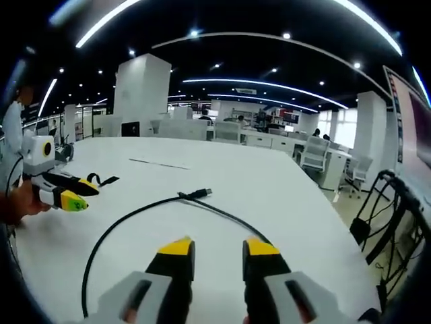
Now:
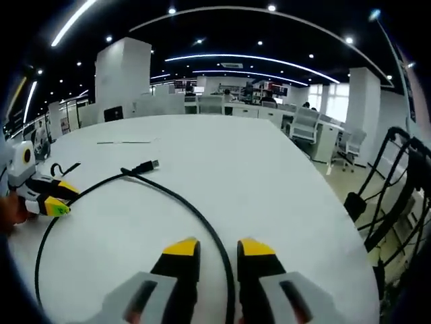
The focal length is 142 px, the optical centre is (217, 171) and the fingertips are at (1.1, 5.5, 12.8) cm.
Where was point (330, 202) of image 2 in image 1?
[335, 224]
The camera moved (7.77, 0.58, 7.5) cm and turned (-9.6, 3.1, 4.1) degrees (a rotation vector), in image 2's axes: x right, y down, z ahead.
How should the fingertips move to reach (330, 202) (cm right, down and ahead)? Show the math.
Match in image 1: (335, 224)
Lens distortion: too large to triangulate
Estimated depth ≈ 17.8 cm
Right of the camera ≈ 19.0 cm
Down from the camera ≈ 5.2 cm
Offset = (right, down, depth) − fingertips = (19.0, 5.2, 17.8) − (1.1, 5.5, 12.8) = (17.9, -0.3, 5.0) cm
Between the fingers? no
